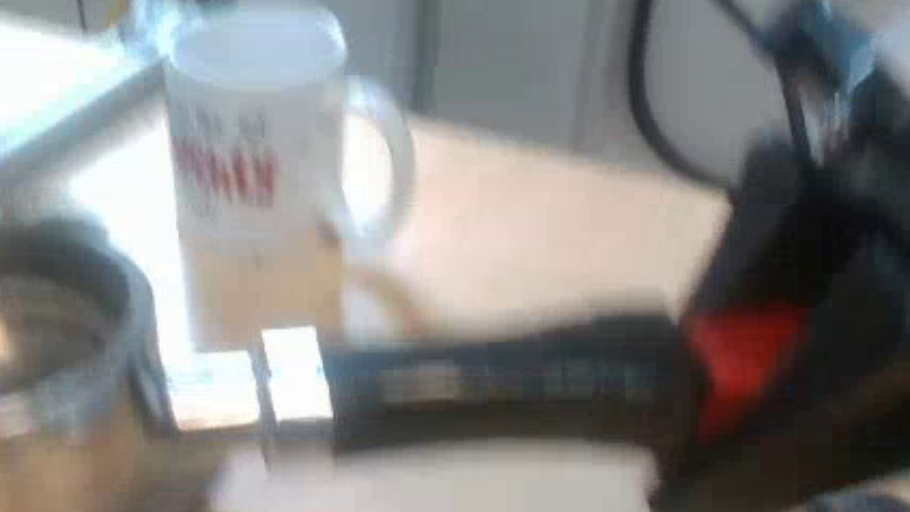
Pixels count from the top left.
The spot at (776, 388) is 0.182 meters above the table.
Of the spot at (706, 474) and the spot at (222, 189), the spot at (222, 189) is lower.
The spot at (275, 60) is 0.066 meters above the table.
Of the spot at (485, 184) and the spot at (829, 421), the spot at (829, 421) is higher.
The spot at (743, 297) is 0.185 meters above the table.
